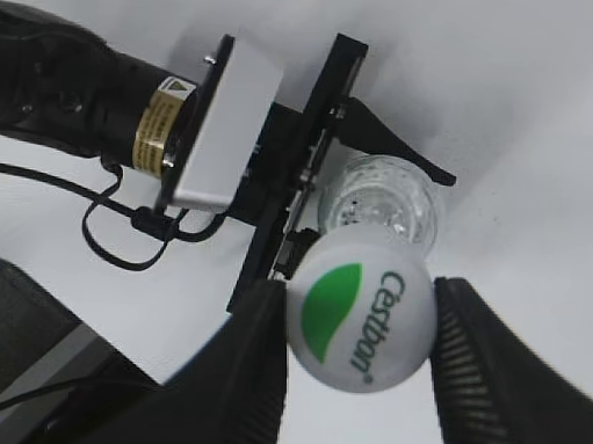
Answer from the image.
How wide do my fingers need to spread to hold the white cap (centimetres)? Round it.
3 cm

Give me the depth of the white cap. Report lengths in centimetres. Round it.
11 cm

